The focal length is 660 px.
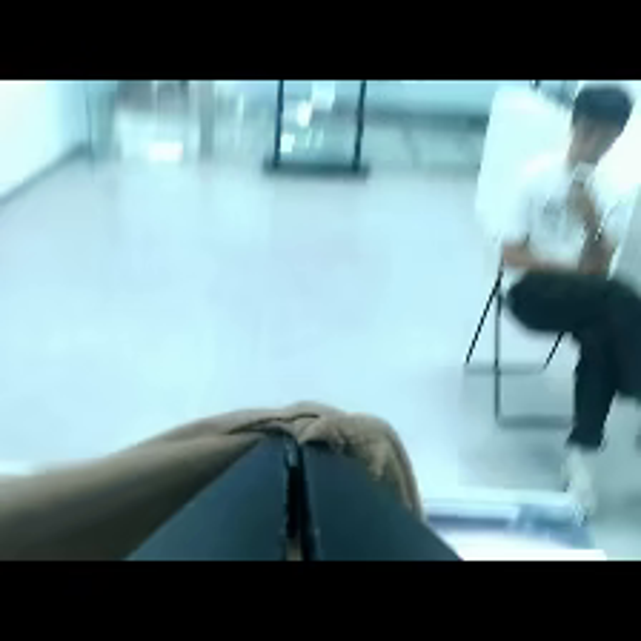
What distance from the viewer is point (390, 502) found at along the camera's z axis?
0.459ft

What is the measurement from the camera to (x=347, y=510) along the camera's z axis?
0.14 meters

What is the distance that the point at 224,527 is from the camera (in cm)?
12.9

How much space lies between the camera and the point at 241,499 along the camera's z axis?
0.14m

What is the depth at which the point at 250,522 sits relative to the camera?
0.426 ft

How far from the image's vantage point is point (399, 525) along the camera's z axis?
130 millimetres
